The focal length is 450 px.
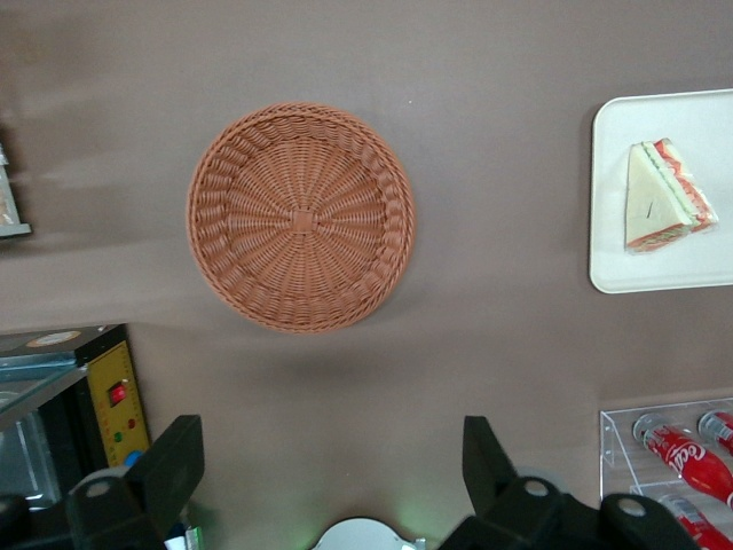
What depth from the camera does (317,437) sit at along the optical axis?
26.91 inches

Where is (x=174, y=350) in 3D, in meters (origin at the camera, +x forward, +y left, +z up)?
(0.656, 0.289, -0.102)

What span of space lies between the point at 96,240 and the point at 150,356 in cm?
18.4

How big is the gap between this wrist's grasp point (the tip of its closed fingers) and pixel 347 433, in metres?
0.551

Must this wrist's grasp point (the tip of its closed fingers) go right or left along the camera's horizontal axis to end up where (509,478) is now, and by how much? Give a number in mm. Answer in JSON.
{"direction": "right", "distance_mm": 48}

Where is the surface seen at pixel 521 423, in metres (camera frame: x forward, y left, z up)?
(0.679, -0.233, -0.218)

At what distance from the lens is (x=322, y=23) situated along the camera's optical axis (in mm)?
569

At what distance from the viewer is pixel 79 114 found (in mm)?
590

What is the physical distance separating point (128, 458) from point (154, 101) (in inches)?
19.24

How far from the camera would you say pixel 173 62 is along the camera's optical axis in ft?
1.897

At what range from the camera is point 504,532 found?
85 millimetres

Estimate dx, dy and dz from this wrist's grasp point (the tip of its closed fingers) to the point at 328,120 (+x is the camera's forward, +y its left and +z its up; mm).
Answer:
(384, 39, 250)

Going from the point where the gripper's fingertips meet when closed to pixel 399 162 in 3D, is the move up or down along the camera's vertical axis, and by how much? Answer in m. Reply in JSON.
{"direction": "up", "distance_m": 0.199}

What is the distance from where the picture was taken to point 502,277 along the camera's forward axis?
2.083ft

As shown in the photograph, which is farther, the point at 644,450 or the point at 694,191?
the point at 644,450

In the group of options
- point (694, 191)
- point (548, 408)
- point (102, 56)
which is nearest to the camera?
point (694, 191)

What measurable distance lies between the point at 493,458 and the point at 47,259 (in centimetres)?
71.3

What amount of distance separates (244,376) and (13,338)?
324 mm

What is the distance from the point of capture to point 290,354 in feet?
2.157

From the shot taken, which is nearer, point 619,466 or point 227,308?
point 227,308

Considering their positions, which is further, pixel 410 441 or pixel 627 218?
pixel 410 441

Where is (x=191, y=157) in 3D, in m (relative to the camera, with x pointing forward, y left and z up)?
(0.602, 0.242, 0.168)

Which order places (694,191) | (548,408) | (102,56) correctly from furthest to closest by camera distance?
1. (548,408)
2. (102,56)
3. (694,191)

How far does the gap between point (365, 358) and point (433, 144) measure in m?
0.317

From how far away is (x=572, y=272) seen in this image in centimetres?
63.4

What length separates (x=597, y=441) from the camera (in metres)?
0.686

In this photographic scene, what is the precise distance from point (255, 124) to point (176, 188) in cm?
15.4
